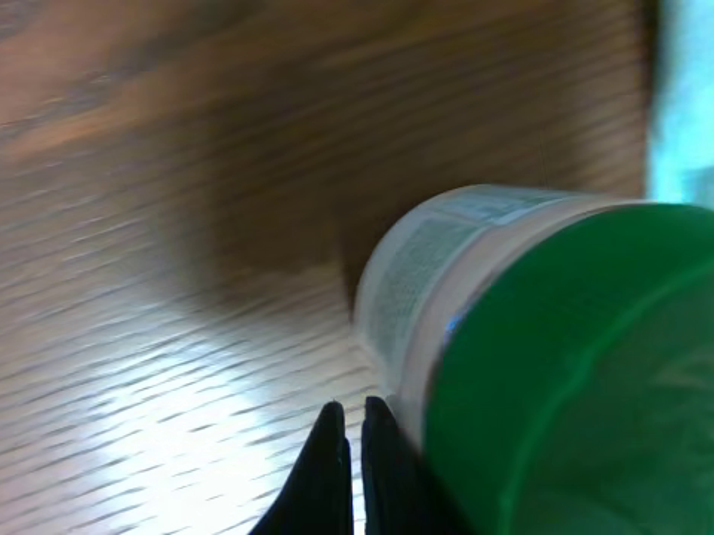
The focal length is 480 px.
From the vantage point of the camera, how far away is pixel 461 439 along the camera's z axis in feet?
0.225

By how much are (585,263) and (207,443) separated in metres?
0.110

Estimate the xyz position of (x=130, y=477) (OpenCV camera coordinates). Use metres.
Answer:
(-0.063, 0.058, 0.131)

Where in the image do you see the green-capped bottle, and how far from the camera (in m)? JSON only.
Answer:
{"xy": [571, 342], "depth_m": 0.062}

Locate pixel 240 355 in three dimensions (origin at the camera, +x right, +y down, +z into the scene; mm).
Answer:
(-32, 24, 130)

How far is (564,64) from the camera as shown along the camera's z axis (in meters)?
0.131

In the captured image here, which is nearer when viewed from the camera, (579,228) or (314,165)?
(579,228)

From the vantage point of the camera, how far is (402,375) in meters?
0.087

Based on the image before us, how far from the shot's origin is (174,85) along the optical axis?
0.114 m

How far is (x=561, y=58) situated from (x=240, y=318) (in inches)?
4.38

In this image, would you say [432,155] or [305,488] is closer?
[305,488]

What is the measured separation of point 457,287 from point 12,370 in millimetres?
113

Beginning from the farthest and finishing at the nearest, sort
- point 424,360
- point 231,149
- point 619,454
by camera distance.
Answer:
1. point 231,149
2. point 424,360
3. point 619,454

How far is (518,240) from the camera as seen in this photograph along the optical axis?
0.080 meters

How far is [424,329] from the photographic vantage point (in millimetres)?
86

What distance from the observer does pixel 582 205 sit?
0.084 m

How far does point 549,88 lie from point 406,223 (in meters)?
0.055

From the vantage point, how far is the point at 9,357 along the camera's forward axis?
11.9 cm
